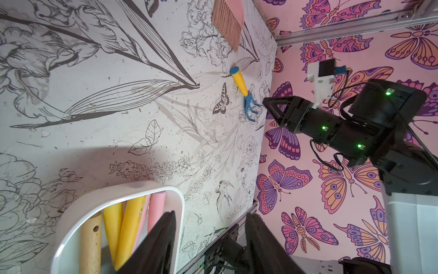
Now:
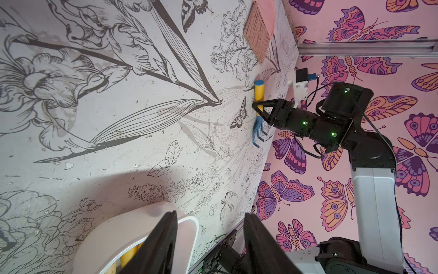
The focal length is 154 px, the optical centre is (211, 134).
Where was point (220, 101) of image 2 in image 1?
[197, 84]
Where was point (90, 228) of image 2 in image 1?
[72, 200]
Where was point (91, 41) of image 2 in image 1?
[58, 19]
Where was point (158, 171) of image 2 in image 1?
[139, 150]
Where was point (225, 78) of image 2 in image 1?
[199, 63]
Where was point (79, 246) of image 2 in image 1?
[61, 218]
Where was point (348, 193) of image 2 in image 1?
[344, 171]
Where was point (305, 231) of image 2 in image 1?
[309, 217]
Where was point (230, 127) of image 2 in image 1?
[213, 112]
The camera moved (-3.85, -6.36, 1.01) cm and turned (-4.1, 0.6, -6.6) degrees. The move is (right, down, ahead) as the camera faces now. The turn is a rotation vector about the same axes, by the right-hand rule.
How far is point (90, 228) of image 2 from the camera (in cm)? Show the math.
In image 1: (72, 200)
Lens distortion: small, but non-square pixels can throw off triangulation
Depth by eye: about 18.9 cm
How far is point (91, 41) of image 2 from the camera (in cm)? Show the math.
In image 1: (58, 19)
Lens distortion: small, but non-square pixels can throw off triangulation
Depth by eye: about 14.2 cm
